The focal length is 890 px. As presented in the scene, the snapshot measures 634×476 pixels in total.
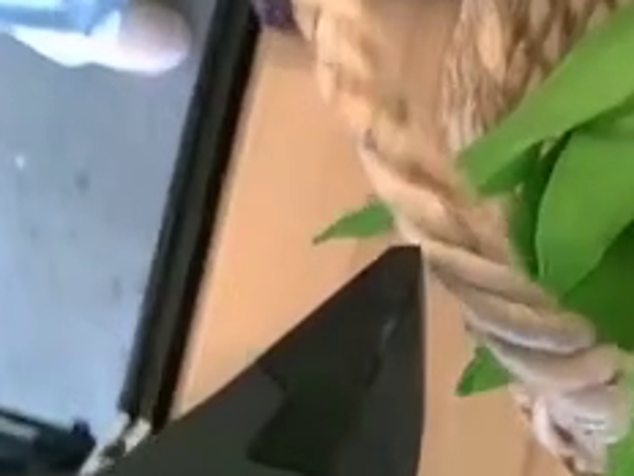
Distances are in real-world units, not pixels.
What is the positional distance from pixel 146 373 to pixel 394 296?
0.408m

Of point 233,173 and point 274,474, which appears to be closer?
point 274,474

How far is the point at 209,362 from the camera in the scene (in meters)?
0.469

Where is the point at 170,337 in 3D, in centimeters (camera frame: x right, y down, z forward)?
(-7.1, 4.9, 47.4)

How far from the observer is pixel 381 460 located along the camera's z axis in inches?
3.06

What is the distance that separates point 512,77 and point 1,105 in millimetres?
1353

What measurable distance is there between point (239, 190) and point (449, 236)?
31.1 cm

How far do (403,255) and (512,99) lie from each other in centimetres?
13.4

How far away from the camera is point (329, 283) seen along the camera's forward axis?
1.454ft

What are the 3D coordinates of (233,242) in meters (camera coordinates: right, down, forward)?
(-0.040, 0.001, 0.461)

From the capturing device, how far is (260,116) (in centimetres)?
45.1

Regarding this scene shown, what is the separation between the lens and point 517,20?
22.5 cm

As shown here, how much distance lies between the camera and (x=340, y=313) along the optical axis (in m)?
0.085

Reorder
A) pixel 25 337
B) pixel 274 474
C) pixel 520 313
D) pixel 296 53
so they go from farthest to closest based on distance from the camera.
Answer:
pixel 25 337 > pixel 296 53 > pixel 520 313 > pixel 274 474

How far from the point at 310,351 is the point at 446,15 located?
1.188ft

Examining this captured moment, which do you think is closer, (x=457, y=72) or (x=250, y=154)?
(x=457, y=72)

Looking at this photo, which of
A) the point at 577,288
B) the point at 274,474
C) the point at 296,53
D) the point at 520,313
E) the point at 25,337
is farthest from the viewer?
the point at 25,337

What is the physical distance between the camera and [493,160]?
207mm

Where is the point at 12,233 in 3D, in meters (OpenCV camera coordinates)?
(-0.462, -0.012, 1.458)

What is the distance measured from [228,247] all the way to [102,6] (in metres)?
0.804

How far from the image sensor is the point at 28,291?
1450 millimetres

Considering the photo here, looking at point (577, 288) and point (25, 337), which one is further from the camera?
point (25, 337)

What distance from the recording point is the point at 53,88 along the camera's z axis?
1.424 meters
